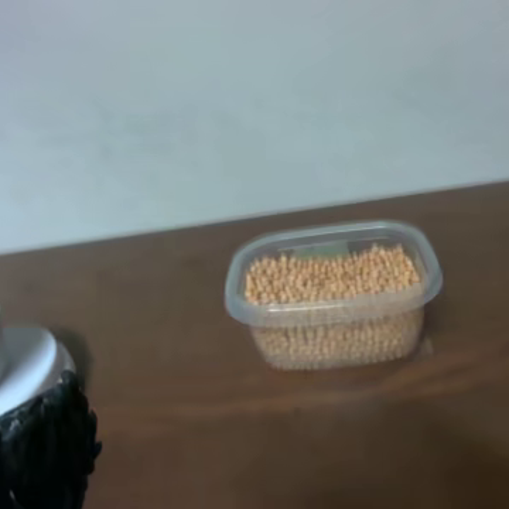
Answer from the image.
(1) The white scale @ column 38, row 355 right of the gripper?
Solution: Nope
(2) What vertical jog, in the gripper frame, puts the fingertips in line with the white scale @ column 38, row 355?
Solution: Down 6.0 inches
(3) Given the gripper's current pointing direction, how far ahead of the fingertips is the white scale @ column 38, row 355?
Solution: 8.7 inches
